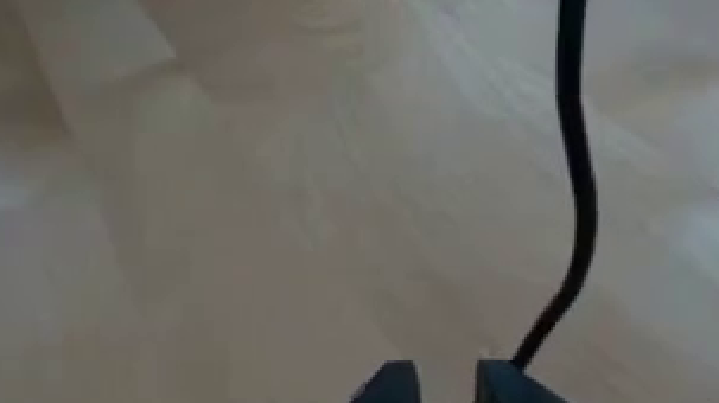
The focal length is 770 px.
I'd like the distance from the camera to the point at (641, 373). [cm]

14.3 cm

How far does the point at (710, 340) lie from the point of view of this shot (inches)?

5.8 in

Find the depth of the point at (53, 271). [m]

0.192 m

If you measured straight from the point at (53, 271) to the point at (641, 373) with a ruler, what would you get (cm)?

13.9 cm

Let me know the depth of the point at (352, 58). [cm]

25.3 cm

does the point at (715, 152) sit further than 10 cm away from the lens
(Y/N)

Y

